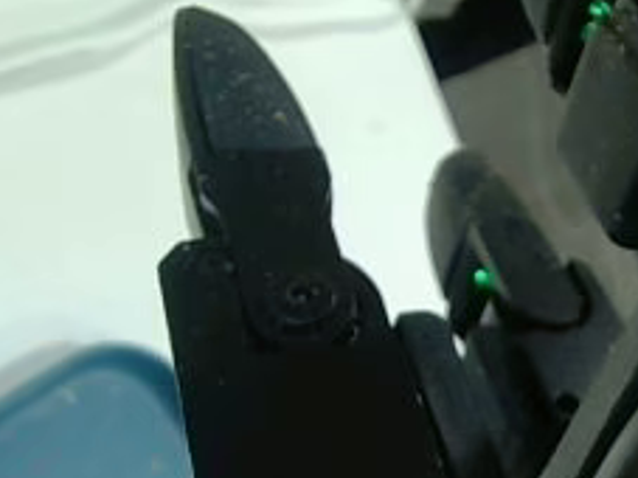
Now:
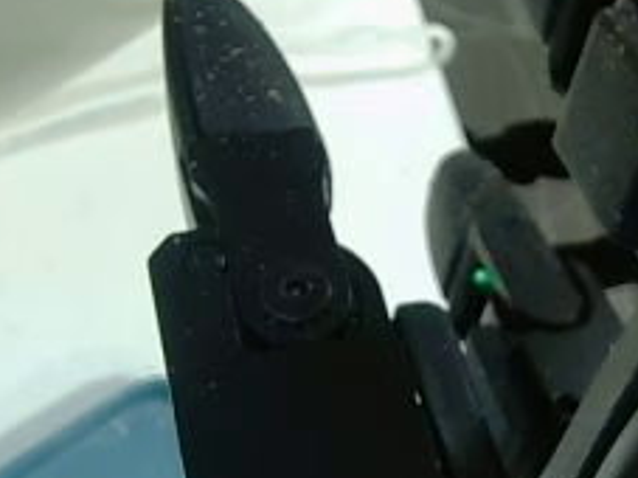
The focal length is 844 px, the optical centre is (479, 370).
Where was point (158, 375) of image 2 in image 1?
[111, 346]
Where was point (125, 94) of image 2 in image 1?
[60, 47]
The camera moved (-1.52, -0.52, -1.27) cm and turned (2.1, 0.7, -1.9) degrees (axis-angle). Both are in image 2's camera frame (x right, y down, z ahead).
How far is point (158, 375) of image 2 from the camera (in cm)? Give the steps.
Same point in image 1: (111, 346)
Lens distortion: small
With the camera's turn undone = (111, 346) rotated by (-2.1, -0.7, 1.9) degrees = (99, 364)
Shift in x = 99 - 158 = -59 px
Pixels from centre = 99 - 479 = -380 px
Depth = (focal length · move right - pixels from centre · move ahead) / shift = (844 · (-1.52) - (-380) · (-1.27)) / (-59) = (-1282.88 - 482.6) / (-59) = -1765.48 / (-59) = 29.9 cm
